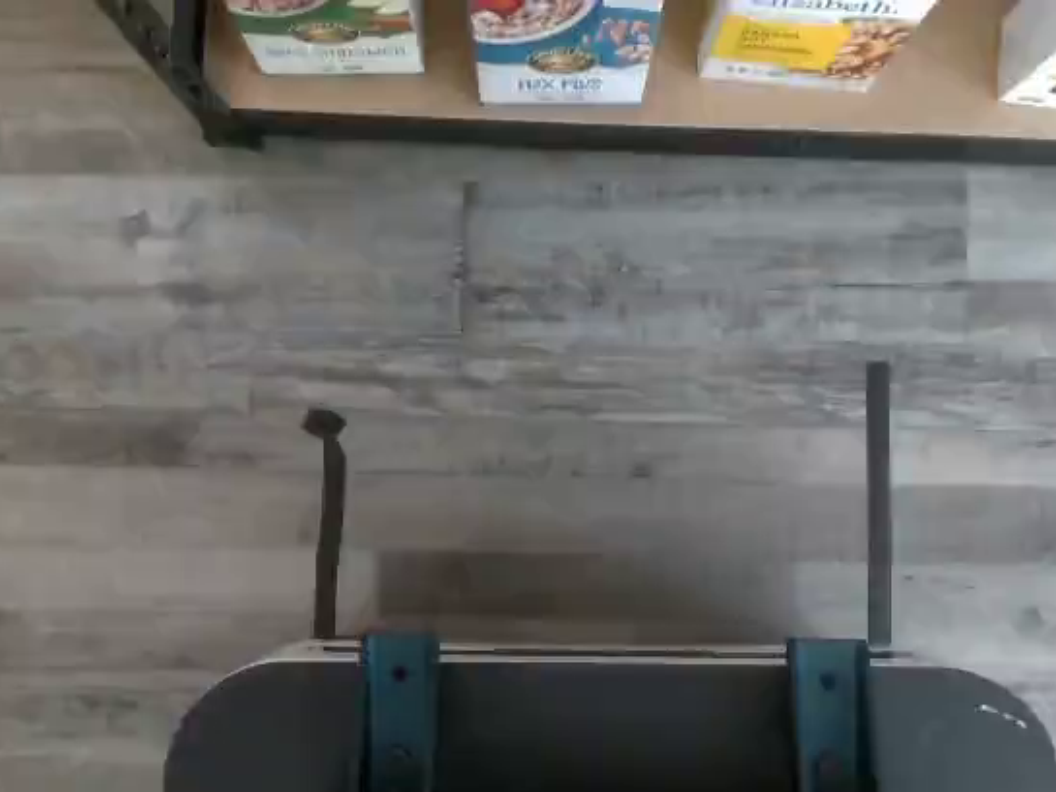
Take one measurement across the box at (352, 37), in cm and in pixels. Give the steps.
True size ≈ 12.5 cm
Edge pixels: (245, 37), (419, 37)
Size in the image = 419 - 245 = 174 px
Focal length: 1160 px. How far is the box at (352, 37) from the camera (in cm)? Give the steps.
Depth = focal length × true size / size in the image = 1160 × 12.5 / 174 = 83.3 cm
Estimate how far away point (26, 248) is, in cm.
100.3
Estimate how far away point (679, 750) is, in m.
0.654
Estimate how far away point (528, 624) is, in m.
0.988
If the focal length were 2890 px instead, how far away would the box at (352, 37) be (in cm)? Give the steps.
Depth = focal length × true size / size in the image = 2890 × 12.5 / 174 = 207.6 cm
